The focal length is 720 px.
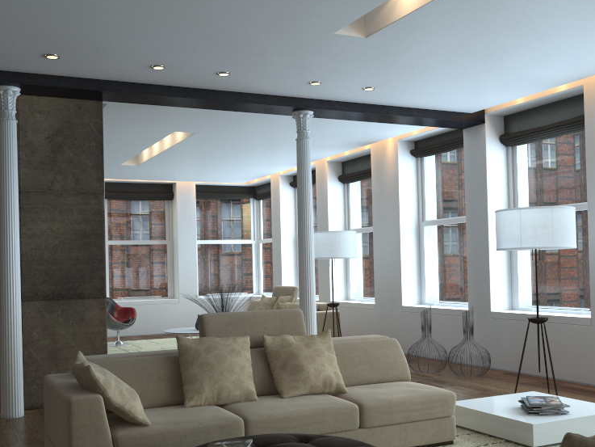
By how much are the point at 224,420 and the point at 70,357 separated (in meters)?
3.07

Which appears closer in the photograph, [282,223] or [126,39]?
[126,39]

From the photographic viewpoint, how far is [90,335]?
22.1 feet

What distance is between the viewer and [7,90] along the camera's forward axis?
20.5 feet

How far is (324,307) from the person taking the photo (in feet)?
35.1

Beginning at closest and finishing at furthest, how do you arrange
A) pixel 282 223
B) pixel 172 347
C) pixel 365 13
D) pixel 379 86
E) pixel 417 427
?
1. pixel 417 427
2. pixel 365 13
3. pixel 379 86
4. pixel 172 347
5. pixel 282 223

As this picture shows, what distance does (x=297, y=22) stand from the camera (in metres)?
5.18

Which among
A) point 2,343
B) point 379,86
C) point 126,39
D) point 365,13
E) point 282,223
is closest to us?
point 365,13

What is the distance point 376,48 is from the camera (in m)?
5.85

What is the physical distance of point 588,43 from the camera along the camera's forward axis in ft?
19.3

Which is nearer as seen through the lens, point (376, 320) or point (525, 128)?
point (525, 128)

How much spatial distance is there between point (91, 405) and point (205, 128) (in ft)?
18.4

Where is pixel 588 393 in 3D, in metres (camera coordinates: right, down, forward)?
(2.73, 1.59, 6.72)

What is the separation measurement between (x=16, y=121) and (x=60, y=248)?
3.98 ft

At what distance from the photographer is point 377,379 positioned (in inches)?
204

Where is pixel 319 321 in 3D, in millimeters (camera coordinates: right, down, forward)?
(318, 1430, 10429)

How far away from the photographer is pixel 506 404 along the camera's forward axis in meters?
5.33

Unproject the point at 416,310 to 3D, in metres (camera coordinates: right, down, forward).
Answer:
(1.61, 1.19, 9.72)

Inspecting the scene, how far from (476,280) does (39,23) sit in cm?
575

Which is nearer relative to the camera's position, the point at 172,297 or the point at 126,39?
the point at 126,39

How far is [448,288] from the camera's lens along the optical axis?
31.6ft

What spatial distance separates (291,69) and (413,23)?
1451mm

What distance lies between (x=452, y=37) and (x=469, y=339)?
11.9ft
